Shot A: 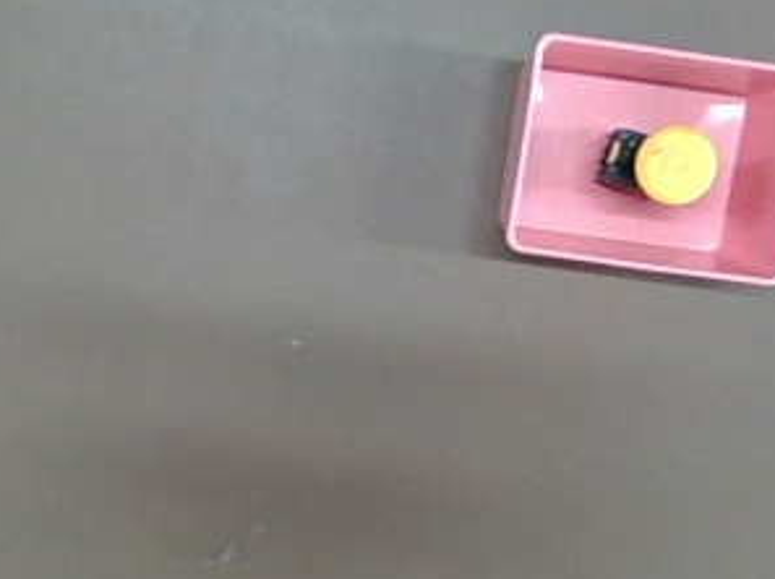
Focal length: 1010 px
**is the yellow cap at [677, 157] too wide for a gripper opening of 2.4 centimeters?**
Yes

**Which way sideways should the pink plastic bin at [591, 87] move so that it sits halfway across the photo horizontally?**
Left

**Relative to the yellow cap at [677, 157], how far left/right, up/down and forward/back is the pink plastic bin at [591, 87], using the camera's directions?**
Left 2.0 centimeters / up 4.9 centimeters / forward 7.5 centimeters

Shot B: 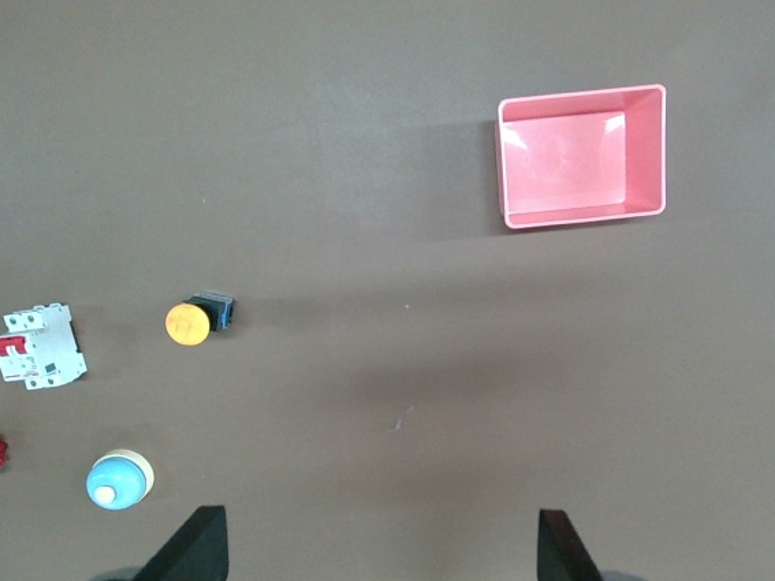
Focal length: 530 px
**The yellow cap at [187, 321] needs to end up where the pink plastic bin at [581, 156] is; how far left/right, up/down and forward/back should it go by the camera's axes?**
Right 37.1 centimeters / up 16.6 centimeters / forward 4.8 centimeters

